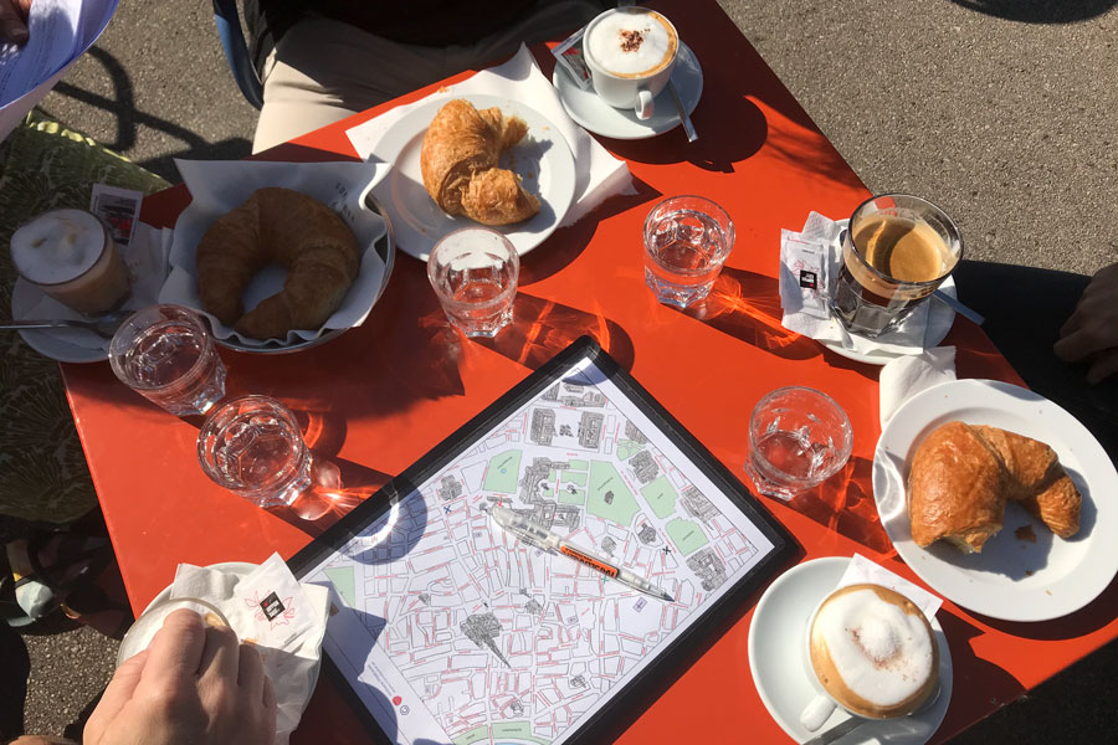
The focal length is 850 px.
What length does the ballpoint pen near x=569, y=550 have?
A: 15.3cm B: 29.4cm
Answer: A
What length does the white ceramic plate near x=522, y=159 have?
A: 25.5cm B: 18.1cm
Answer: B
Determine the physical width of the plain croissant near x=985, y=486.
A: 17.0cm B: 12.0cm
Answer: B
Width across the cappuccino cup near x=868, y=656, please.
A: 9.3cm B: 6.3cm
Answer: A
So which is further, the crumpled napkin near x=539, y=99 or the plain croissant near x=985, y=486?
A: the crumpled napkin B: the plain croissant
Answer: A
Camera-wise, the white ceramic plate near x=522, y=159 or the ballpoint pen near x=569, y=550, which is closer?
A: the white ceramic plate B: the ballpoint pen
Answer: B
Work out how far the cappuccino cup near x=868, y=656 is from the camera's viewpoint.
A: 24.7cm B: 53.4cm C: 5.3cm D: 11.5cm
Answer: B
